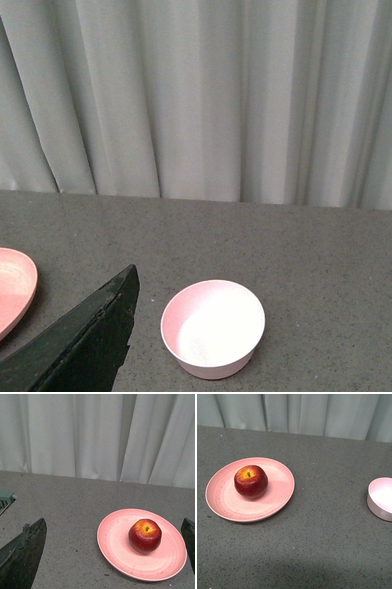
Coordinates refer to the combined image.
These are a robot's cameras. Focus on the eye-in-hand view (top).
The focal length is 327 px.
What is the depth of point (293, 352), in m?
0.40
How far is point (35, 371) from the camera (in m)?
0.06
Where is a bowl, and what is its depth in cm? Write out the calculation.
Pixel: (211, 328)
Endpoints: (179, 292), (248, 361)
Apparent size = sqrt((248 - 179)**2 + (361 - 292)**2) = 98 px
Actual size ~ 12.3 cm
Depth = focal length * actual size / apparent size = 327 * 12.3 / 98 = 41.0 cm
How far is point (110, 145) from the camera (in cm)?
63.5
